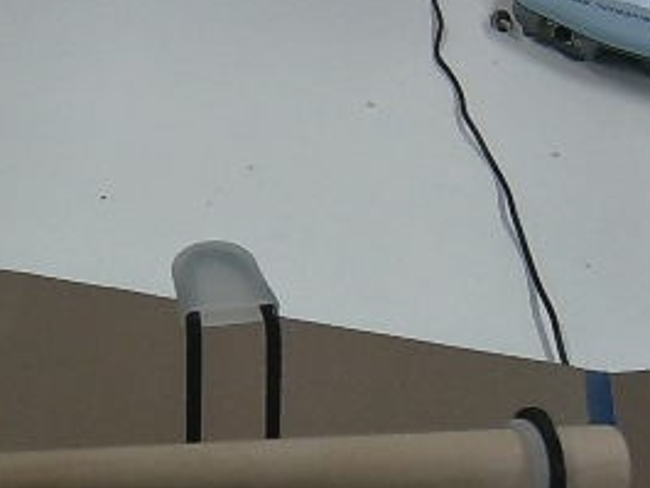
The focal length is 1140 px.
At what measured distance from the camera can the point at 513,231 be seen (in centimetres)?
69.2

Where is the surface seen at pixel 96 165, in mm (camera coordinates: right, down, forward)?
(-135, -46, 679)

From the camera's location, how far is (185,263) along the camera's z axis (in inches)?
9.70

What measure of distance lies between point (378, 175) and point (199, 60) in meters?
0.156

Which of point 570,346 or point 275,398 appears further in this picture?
point 570,346

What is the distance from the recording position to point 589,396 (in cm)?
45.1

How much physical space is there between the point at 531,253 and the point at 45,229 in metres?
0.279

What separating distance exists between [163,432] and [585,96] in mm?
500

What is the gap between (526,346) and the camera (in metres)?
0.620

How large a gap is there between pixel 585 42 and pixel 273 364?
25.53 inches

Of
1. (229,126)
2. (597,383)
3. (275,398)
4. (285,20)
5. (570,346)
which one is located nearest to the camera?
(275,398)

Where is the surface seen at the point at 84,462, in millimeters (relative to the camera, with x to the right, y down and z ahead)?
(-37, 34, 173)

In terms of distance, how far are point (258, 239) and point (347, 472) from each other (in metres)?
0.474

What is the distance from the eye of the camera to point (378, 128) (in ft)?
2.465

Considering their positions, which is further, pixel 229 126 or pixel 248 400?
pixel 229 126

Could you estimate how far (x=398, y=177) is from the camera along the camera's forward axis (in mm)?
715

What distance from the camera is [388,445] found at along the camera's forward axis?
185 millimetres

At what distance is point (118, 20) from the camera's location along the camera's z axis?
0.802m

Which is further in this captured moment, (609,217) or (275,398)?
(609,217)

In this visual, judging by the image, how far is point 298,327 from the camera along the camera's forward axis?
456mm

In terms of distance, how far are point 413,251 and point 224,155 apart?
13.3 centimetres

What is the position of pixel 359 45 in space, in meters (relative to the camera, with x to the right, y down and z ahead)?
(0.023, -0.137, 0.821)

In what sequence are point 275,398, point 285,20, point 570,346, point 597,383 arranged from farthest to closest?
point 285,20
point 570,346
point 597,383
point 275,398
